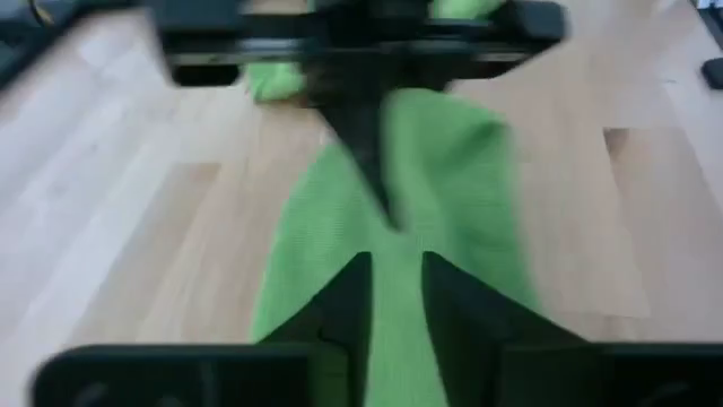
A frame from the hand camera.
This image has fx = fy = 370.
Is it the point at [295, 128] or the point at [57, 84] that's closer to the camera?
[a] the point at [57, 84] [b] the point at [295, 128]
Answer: b
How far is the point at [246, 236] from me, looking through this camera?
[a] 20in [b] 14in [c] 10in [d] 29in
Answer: c
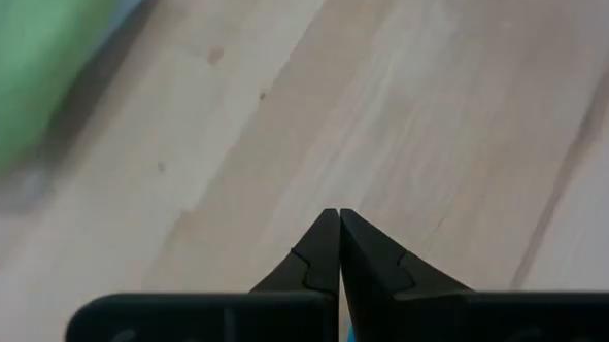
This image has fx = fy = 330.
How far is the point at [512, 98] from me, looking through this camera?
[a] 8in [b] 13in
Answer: a
